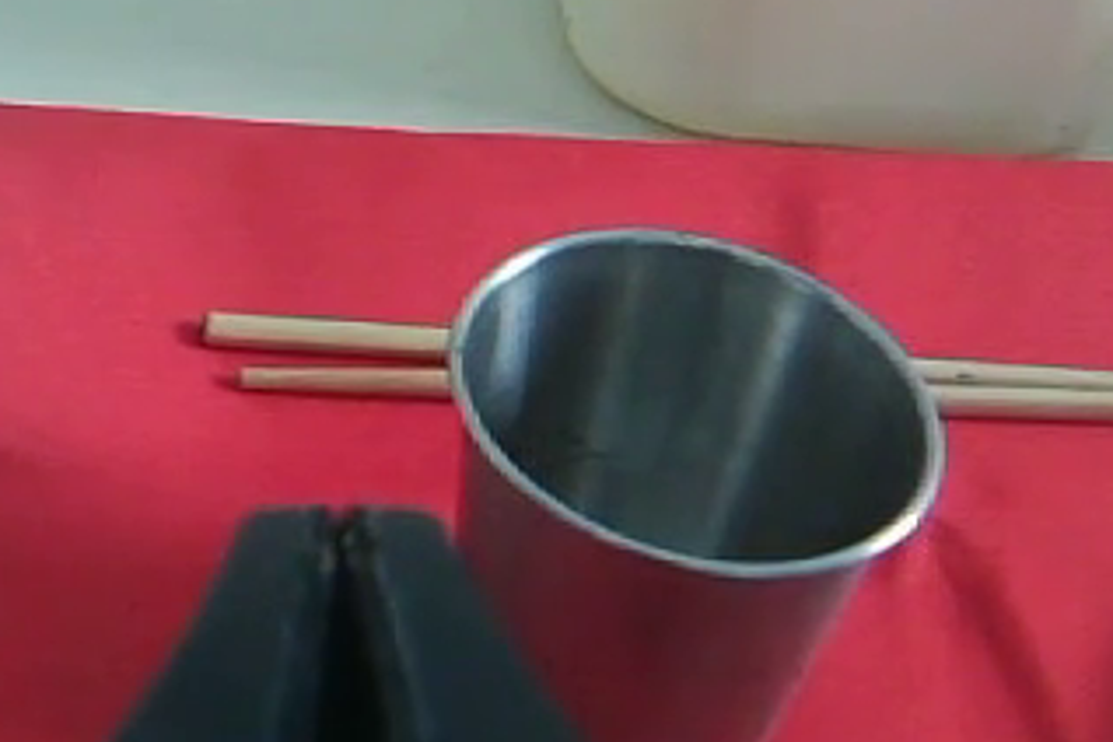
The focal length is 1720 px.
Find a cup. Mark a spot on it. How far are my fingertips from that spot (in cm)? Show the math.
Where the fingertips would meet: pixel (358, 634), depth ≈ 12.0 cm
Cup: pixel (691, 467), depth ≈ 31.4 cm
Forward = object depth − fingertip depth = 31.4 − 12.0 = 19.4 cm
Right of the fingertips ≈ 6.3 cm
Down from the fingertips ≈ 2.1 cm
Straight-line distance = √(forward² + right² + down²) = √(19.4² + 6.3² + 2.1²) = 20.5 cm
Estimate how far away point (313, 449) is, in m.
0.36
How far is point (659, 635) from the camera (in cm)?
25.1
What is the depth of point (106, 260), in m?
0.39
